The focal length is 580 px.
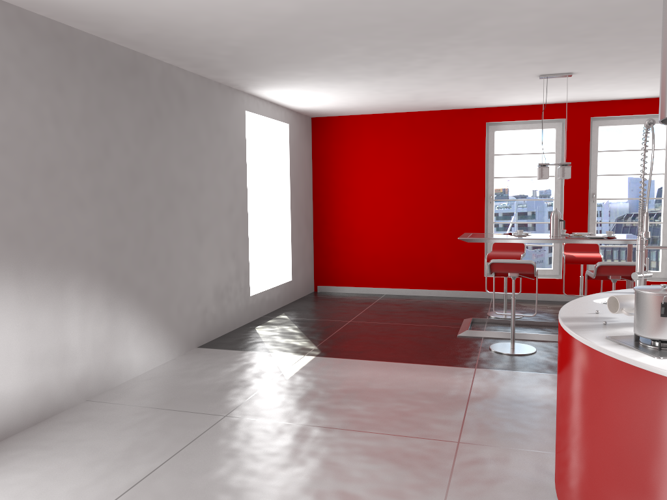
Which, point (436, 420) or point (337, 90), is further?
point (337, 90)

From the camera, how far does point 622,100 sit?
7284mm

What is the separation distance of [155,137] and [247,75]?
4.03 feet

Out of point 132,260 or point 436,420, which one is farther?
point 132,260

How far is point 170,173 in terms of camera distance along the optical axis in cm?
507

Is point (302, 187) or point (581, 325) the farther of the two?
point (302, 187)

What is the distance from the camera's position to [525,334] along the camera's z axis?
5.72m

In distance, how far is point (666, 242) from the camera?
24.2 ft

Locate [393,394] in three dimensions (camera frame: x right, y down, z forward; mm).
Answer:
(433, 1042, 4154)

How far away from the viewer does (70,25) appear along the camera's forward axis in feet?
12.8

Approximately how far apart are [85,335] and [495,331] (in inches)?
150

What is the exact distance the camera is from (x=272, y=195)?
7.86 metres

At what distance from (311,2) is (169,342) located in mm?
3103

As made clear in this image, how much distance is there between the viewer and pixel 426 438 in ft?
11.1

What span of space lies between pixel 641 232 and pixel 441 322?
11.9 feet

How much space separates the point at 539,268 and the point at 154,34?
5.83 meters

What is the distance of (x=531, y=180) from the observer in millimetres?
7811

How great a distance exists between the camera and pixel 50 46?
3.75 m

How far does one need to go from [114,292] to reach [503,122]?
223 inches

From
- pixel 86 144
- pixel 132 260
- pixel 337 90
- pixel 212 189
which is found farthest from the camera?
pixel 337 90

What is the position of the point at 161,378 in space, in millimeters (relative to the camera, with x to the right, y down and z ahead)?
(-1367, 1024, 4599)

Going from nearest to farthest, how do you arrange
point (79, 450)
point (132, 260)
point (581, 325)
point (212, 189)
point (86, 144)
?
1. point (581, 325)
2. point (79, 450)
3. point (86, 144)
4. point (132, 260)
5. point (212, 189)

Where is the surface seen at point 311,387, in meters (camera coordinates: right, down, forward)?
(-0.17, 1.03, 4.33)
